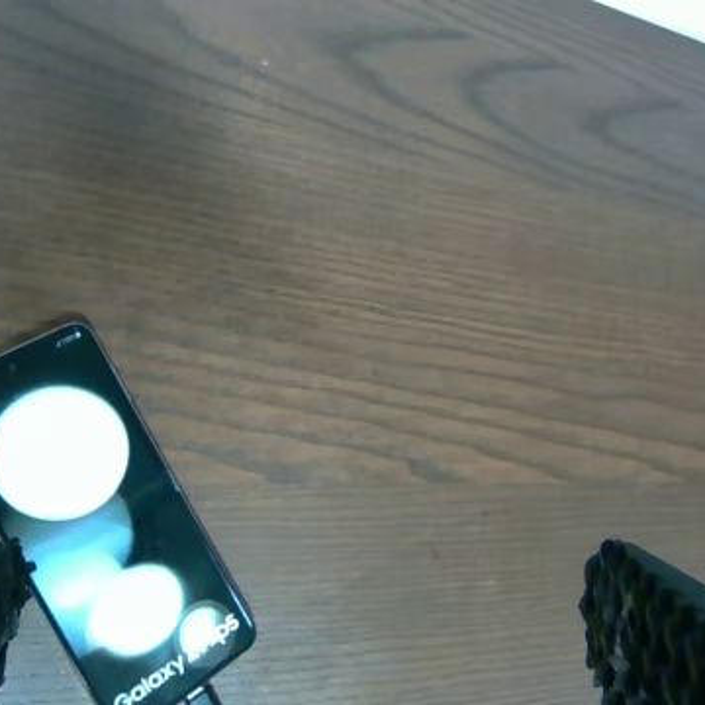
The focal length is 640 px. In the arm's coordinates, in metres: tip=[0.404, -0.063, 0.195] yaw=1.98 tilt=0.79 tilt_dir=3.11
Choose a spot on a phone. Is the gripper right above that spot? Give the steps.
Phone: pixel (98, 512)
Where the gripper would land: (120, 533)
Offset right in the picture ≈ -0.009 m
Offset up in the picture ≈ 0.008 m
Picture right, in the arm's axes = (cos(yaw), sin(yaw)) = (cos(1.98), sin(1.98)) = (-0.398, 0.917)
Picture up, in the arm's axes = (-sin(yaw), cos(yaw)) = (-0.917, -0.398)
Move = offset right * picture right + offset up * picture up = -0.009 * (-0.398, 0.917) + 0.008 * (-0.917, -0.398) = (-0.004, -0.011) m
Target = tip + move = (0.404, -0.063) + (-0.004, -0.011) = (0.400, -0.074) m
Distance to move = sqrt((-0.004)^2 + (-0.011)^2) = 0.012 m
Lined up (within 0.02 m)? 0.012 < 0.02, so yes
